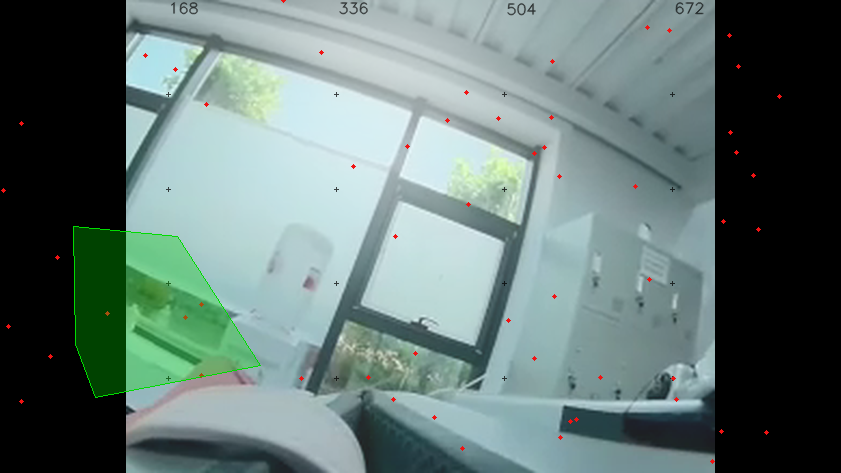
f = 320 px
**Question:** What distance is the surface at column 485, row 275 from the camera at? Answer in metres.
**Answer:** 2.19

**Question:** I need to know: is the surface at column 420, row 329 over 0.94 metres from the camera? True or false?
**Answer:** True.

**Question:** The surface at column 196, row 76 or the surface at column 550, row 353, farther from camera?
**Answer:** surface at column 196, row 76

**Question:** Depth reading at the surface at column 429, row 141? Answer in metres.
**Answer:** 2.32

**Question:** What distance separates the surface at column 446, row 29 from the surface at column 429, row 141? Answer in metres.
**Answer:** 0.79

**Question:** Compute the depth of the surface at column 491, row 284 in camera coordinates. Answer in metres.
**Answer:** 2.19

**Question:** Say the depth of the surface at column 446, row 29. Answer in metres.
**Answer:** 2.03

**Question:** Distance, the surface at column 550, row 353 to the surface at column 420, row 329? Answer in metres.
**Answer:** 0.81

